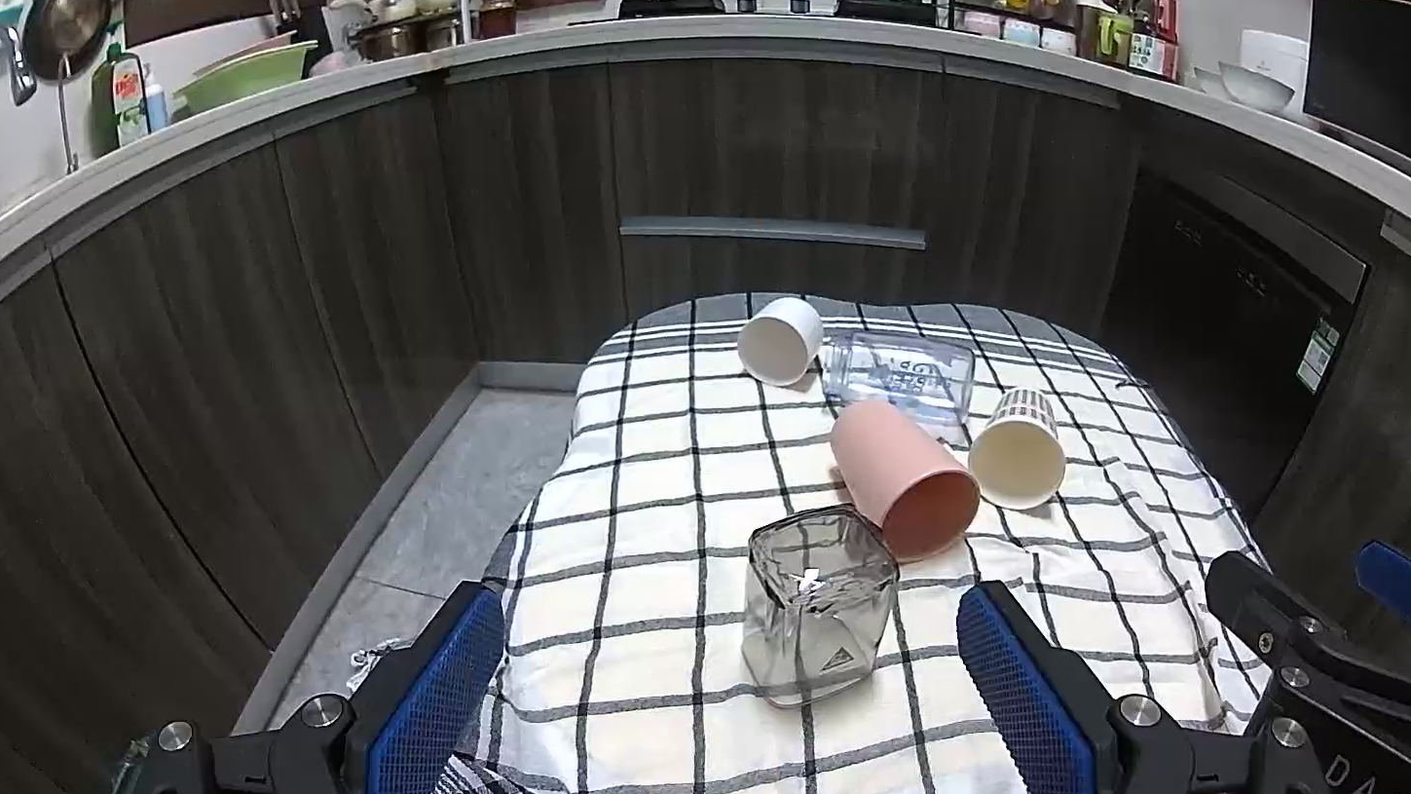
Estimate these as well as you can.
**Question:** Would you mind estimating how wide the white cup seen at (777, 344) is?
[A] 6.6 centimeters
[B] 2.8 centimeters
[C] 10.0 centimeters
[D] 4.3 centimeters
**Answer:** A

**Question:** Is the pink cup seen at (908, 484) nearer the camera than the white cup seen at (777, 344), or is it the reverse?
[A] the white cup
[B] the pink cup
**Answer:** B

